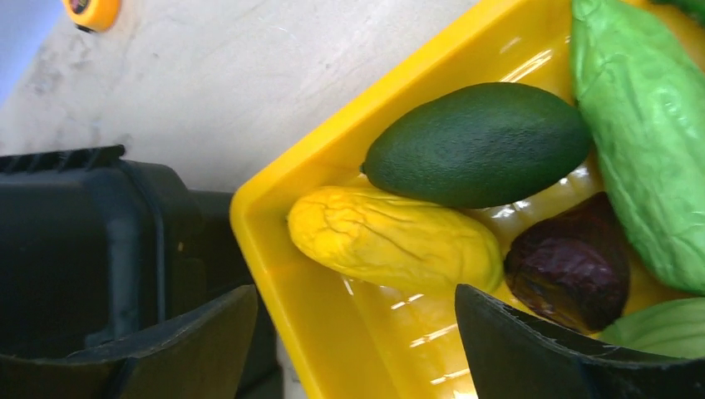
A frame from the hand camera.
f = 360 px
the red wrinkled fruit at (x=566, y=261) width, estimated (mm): 48
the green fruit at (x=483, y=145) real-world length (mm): 95
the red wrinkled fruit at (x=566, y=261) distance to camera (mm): 145
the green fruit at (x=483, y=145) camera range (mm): 148
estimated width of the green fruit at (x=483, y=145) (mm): 54
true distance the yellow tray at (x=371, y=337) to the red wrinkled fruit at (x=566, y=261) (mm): 130
